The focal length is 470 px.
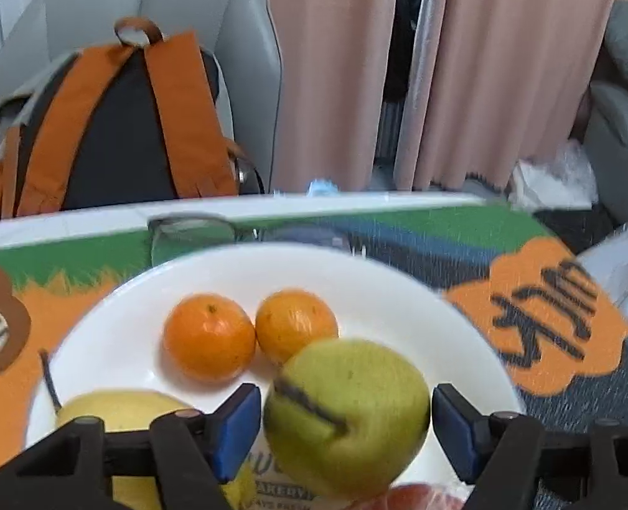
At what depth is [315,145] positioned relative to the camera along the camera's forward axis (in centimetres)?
149.8

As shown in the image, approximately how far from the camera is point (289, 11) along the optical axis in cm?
121.1

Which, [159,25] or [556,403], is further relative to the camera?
[159,25]

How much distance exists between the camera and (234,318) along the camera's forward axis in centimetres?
20.6

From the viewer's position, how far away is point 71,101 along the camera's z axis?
1.664 ft

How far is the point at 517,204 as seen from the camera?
5.467 ft

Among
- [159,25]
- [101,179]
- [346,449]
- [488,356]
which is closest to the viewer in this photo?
[346,449]

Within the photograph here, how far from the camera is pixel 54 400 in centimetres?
16.4

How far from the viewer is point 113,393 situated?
0.14 m

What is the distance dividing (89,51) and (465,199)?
1.714 feet

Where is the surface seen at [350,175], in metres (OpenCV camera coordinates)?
(0.124, -0.281, 1.608)

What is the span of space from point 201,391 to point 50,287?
0.464ft

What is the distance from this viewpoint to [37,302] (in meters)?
0.26

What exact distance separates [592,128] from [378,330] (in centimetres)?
181.8

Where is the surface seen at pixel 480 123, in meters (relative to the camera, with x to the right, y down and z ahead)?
(0.602, -0.492, 1.578)

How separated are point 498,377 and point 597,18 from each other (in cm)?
183.5

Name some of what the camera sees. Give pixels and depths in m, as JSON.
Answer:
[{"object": "red fruit", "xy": [409, 500], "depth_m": 0.147}, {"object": "orange backpack", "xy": [116, 130], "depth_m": 0.507}, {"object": "green pear", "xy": [346, 416], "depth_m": 0.118}, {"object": "yellow pear", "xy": [129, 416], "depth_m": 0.134}, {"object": "cartoon mat", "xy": [558, 316], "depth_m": 0.271}, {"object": "white plate", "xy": [415, 304], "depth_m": 0.222}]

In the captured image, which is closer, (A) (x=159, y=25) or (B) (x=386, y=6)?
(A) (x=159, y=25)
